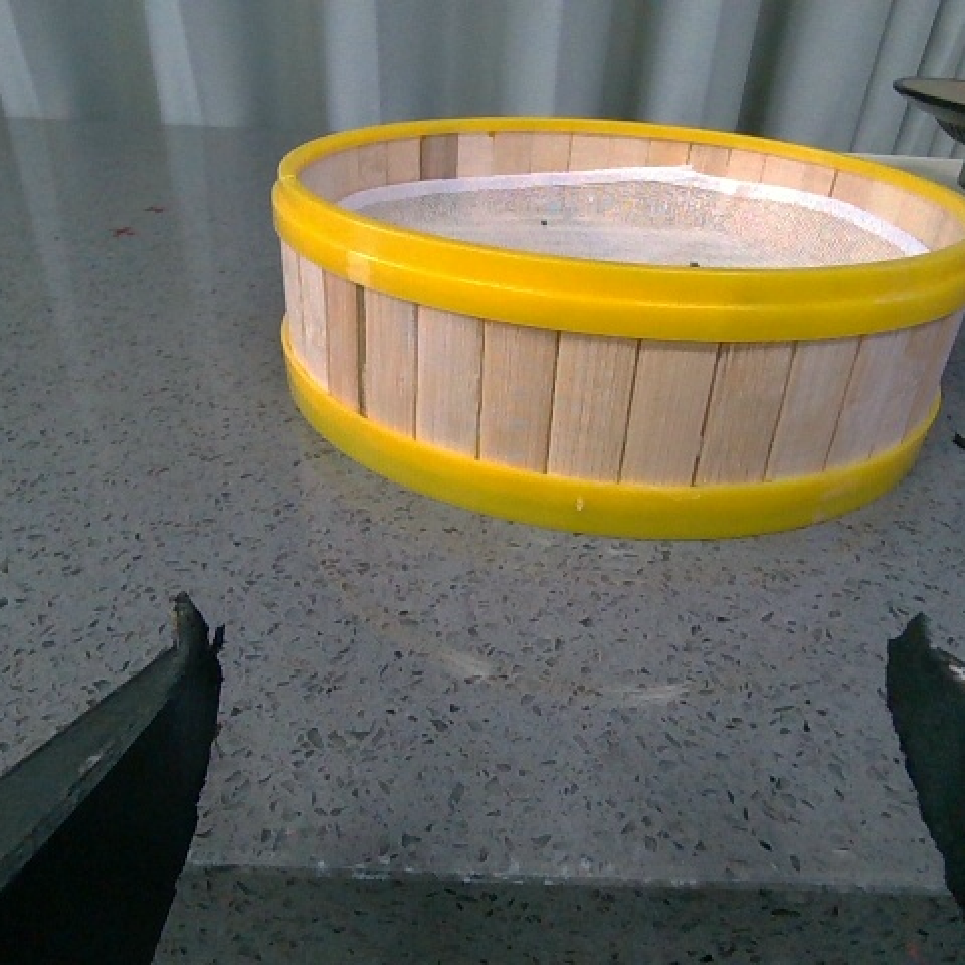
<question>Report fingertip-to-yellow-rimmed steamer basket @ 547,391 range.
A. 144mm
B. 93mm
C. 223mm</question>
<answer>B. 93mm</answer>
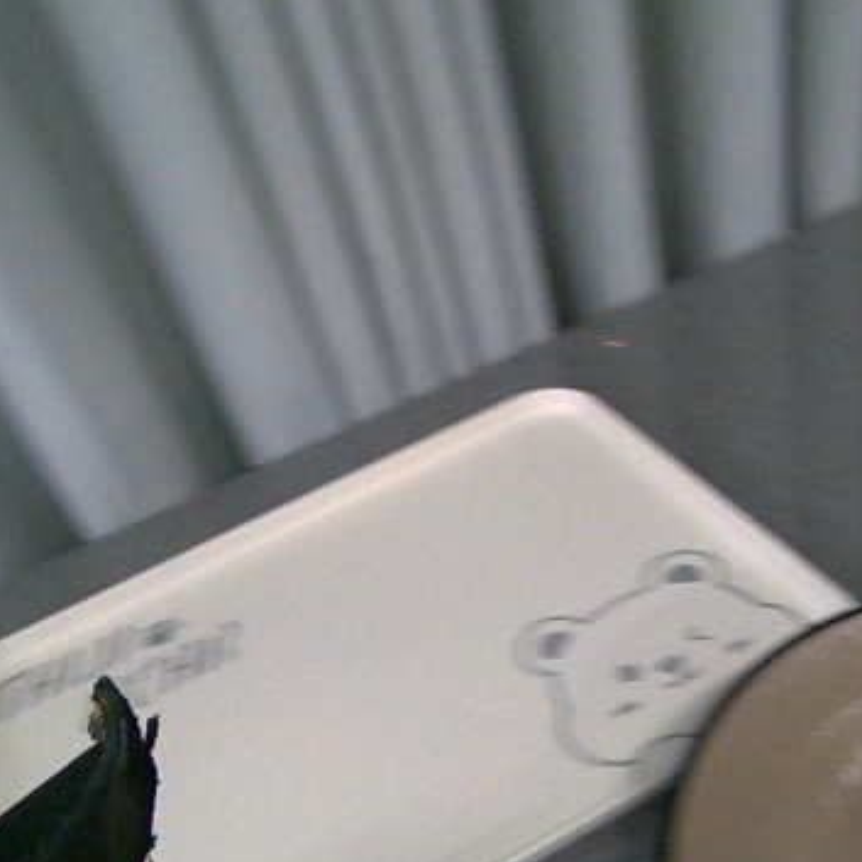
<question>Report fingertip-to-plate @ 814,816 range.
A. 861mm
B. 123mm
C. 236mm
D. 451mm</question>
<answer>C. 236mm</answer>
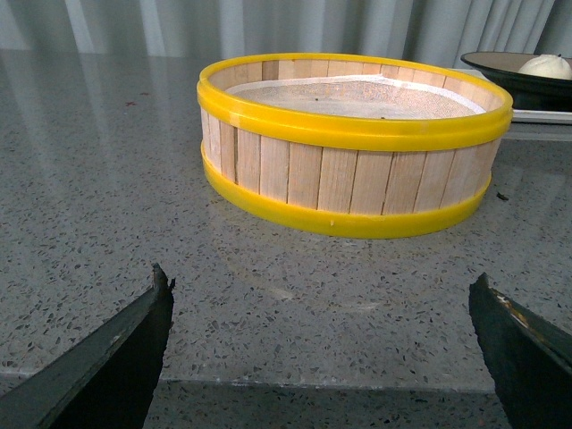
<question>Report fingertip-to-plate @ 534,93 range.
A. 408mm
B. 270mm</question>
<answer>A. 408mm</answer>
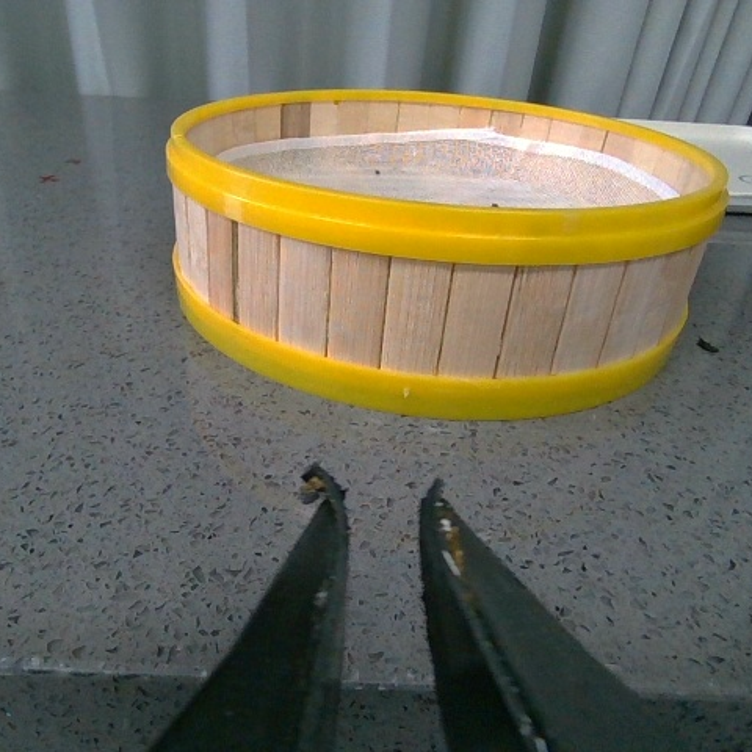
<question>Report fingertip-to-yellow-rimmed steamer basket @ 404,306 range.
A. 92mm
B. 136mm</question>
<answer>A. 92mm</answer>
